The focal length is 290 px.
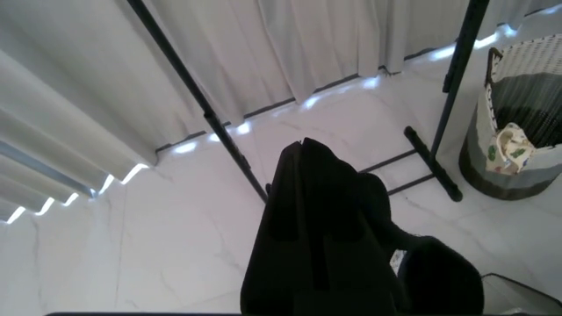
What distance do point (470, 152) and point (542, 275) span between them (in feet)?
1.526

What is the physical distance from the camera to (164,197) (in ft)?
4.980

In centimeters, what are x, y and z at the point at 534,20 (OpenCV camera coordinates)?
(138.9, -76.4, 155.1)

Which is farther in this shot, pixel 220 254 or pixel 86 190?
pixel 86 190

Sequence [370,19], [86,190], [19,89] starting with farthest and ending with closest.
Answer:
[86,190]
[370,19]
[19,89]

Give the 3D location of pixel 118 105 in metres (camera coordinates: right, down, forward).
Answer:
(-0.786, -0.266, 1.388)

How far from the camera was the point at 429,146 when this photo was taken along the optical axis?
1.311 meters

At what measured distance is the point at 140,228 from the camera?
1449 millimetres

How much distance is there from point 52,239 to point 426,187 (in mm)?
1917

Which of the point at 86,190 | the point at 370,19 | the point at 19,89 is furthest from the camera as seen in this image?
the point at 86,190

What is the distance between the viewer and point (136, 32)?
44.77 inches

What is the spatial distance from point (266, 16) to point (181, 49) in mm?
401

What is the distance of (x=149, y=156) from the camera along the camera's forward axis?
5.308 feet

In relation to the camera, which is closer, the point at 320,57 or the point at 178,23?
the point at 178,23

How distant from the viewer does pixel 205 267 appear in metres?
1.260

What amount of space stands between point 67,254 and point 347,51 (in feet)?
5.953

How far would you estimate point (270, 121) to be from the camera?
1629mm

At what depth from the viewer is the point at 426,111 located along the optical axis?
141.8cm

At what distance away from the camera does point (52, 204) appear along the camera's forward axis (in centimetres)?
166.5

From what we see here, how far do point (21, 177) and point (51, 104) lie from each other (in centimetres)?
51.9

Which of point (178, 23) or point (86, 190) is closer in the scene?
point (178, 23)

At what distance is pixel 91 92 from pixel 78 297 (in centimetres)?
95.5

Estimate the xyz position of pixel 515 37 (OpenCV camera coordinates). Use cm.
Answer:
(126.7, -66.1, 152.0)
